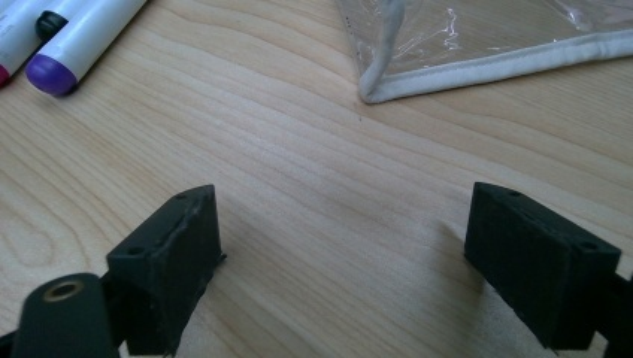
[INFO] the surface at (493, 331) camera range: 3.6 inches
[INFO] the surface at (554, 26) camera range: 6.1 inches
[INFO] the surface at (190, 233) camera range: 2.8 inches
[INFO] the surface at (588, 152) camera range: 4.7 inches
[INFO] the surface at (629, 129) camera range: 5.0 inches
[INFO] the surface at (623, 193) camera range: 4.4 inches
